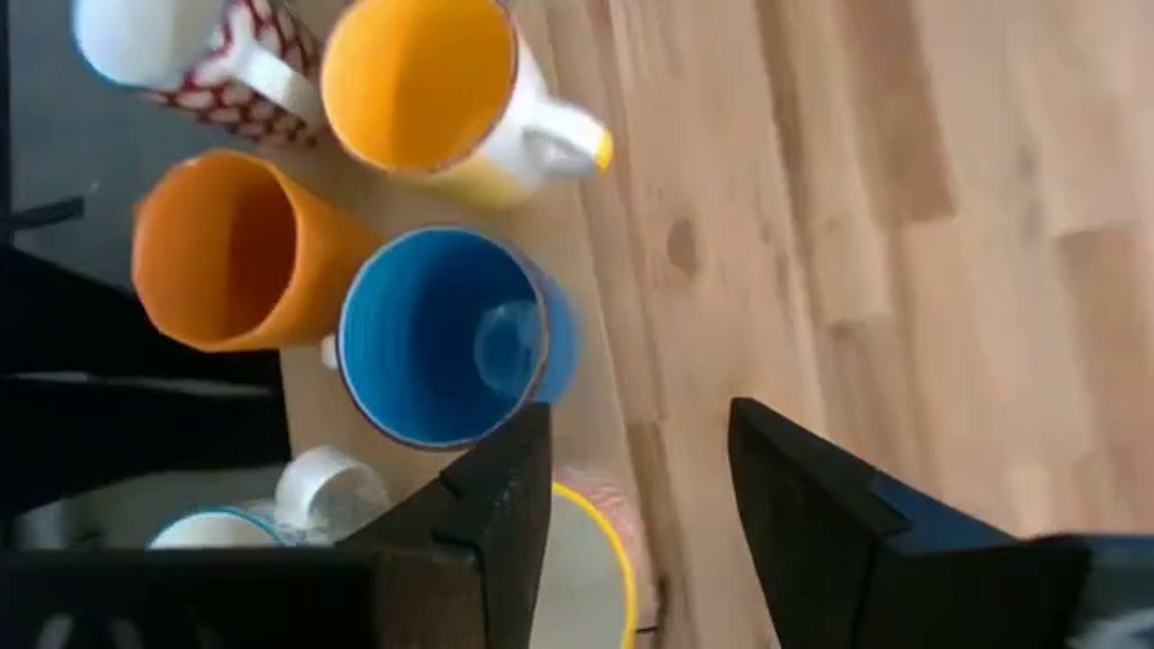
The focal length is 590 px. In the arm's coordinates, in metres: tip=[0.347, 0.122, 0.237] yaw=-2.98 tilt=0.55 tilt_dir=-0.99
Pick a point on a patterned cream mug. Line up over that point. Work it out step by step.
Patterned cream mug: at (595, 548)
Going straight down, the gripper lands at: (706, 412)
Error right in the image ≈ -0.032 m
Error up in the image ≈ -0.045 m
Image right, in the arm's axes = (cos(yaw), sin(yaw)) = (cos(-2.98), sin(-2.98)) = (-0.987, -0.161)
Image up, in the arm's axes = (-sin(yaw), cos(yaw)) = (0.161, -0.987)
Move = error right * image right + error up * image up = -0.032 * (-0.987, -0.161) + (-0.045) * (0.161, -0.987) = (0.024, 0.050) m
Target = tip + move = (0.347, 0.122) + (0.024, 0.050) = (0.371, 0.172) m
Length of the move = sqrt(0.024^2 + 0.050^2) = 0.055 m
Lined up to begin with (within 0.02 m)? 0.055 >= 0.02, so no
